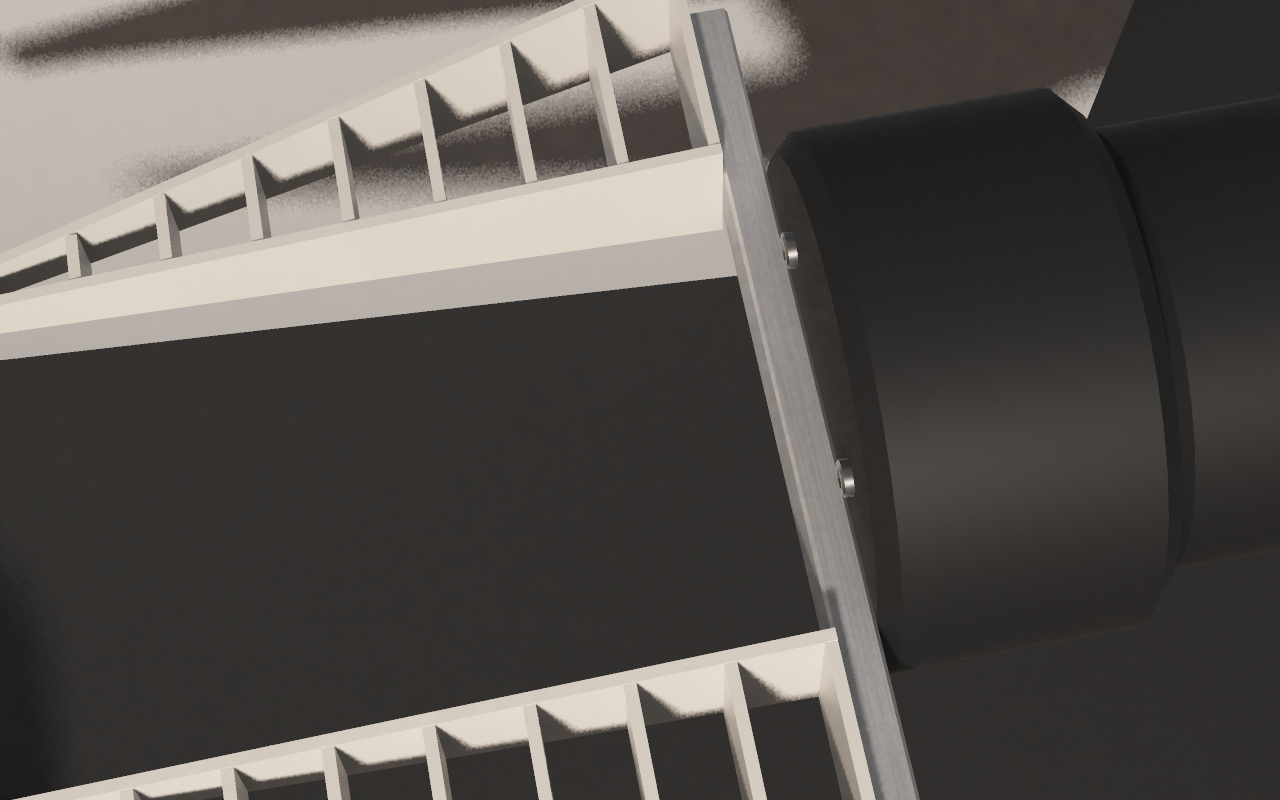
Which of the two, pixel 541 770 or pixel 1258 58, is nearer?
pixel 541 770

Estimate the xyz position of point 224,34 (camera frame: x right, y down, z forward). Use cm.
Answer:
(-7.2, -6.3, 42.6)

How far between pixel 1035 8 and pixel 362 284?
0.163 m

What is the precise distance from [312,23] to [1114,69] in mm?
226

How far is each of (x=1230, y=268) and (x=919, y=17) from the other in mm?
155

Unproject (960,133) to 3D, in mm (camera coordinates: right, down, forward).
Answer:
(41, -34, 317)

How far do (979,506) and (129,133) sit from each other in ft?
0.704

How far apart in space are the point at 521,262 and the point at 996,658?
13.3 cm

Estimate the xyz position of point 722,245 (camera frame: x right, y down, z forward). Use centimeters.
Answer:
(1.8, -3.4, 54.2)

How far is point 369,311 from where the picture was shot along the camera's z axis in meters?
0.552

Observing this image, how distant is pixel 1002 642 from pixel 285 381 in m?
0.262

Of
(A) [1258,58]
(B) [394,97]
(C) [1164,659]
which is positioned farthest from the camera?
(A) [1258,58]

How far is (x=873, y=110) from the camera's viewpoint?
1.599 feet

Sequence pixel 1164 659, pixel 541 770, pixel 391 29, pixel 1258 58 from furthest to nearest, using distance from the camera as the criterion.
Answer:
pixel 1258 58, pixel 1164 659, pixel 391 29, pixel 541 770

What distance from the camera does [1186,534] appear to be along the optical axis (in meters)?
0.321

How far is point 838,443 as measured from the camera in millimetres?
322

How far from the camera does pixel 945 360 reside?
300mm

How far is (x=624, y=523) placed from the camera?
21.23 inches

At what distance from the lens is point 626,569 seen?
536 millimetres

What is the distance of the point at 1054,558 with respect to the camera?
30.9cm

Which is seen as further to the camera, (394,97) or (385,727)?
(394,97)

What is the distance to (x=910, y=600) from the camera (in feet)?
1.015

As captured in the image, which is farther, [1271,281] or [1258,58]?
[1258,58]
